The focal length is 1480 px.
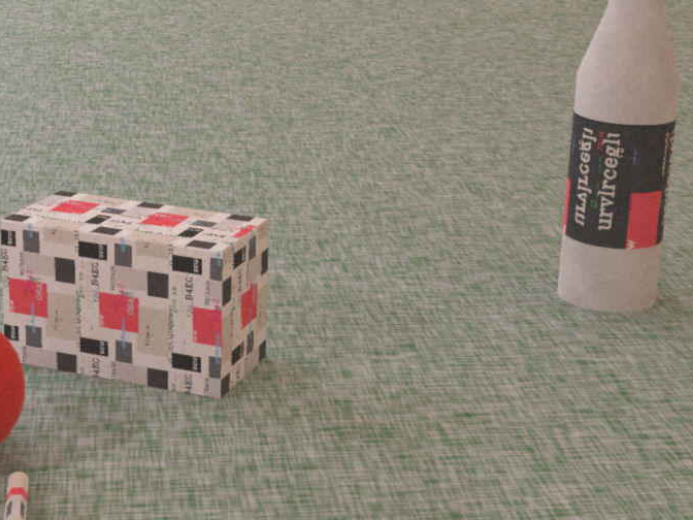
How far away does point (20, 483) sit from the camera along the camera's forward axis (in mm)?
629

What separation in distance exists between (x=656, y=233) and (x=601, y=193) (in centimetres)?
4.4

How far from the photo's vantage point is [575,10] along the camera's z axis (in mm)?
2048

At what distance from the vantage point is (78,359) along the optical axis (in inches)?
29.97

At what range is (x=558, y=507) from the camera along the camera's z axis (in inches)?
25.49

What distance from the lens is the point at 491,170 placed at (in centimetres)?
119.6

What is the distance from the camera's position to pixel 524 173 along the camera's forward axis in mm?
1191

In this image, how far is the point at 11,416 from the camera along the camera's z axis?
65.0 cm

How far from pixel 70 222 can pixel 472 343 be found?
0.771 ft

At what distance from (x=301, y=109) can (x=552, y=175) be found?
29.3 centimetres

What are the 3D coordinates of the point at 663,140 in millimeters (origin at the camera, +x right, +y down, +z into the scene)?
(185, -69, 863)

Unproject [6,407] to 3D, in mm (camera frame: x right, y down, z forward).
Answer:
(-148, 64, 645)

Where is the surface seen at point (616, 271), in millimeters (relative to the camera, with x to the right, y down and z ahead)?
(160, 7, 880)

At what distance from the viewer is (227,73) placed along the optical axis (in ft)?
5.021

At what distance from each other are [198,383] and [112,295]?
0.062 metres

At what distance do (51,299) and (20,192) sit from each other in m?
0.344

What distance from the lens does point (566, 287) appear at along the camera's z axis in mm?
902

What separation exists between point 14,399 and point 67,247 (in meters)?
0.116
